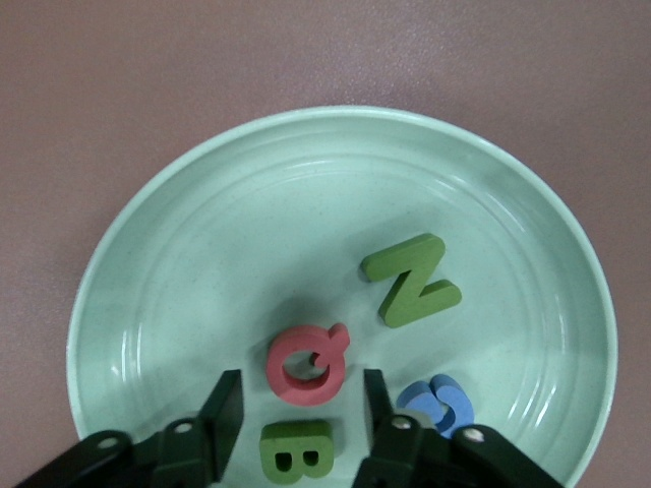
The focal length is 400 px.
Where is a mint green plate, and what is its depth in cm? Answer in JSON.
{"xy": [240, 246], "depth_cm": 15.2}
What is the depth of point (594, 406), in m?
0.146
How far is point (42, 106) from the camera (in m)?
0.144
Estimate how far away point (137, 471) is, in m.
0.103
